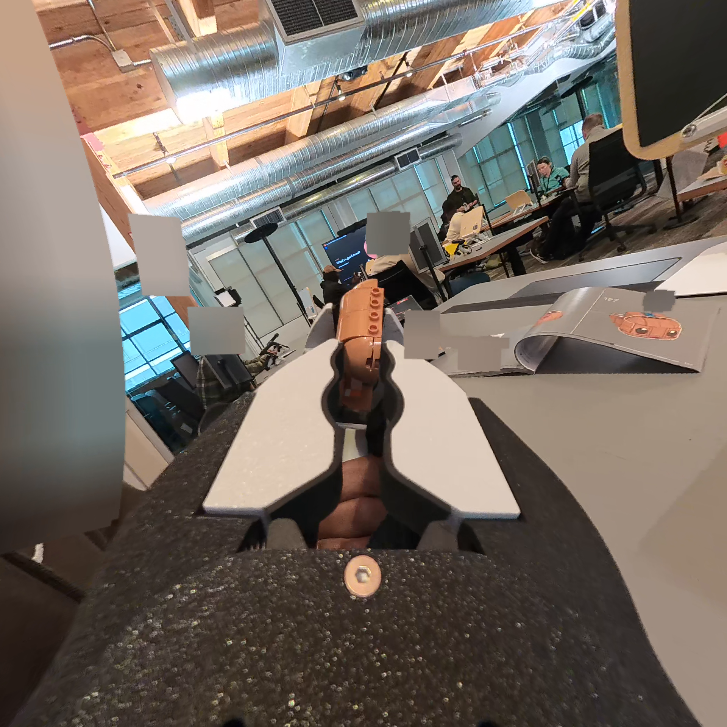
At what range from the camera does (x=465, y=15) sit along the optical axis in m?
2.78

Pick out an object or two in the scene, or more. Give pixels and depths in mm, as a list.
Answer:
- grey table [551, 452]: 248 mm
- open instruction booklet [613, 334]: 297 mm

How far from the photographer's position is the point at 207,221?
4.58 m

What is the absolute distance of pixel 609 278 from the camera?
1.633ft

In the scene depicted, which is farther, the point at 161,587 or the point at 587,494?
the point at 587,494

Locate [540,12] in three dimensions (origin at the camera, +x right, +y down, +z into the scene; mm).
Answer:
(2419, -4803, 4176)

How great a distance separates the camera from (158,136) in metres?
3.50

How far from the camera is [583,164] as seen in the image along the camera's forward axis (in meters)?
3.02

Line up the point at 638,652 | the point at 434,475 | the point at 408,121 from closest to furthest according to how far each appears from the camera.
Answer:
the point at 638,652
the point at 434,475
the point at 408,121

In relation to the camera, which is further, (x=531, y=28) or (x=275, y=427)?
(x=531, y=28)

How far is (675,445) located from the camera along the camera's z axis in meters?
0.20

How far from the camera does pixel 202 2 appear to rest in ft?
6.76

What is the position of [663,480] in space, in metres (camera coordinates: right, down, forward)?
(0.186, 0.073, 0.189)

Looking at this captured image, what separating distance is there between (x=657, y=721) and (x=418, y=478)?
4.4cm

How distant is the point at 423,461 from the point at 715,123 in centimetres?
53.4

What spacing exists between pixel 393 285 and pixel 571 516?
250.4cm

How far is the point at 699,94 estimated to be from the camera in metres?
0.34

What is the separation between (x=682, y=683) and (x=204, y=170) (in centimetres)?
562.9
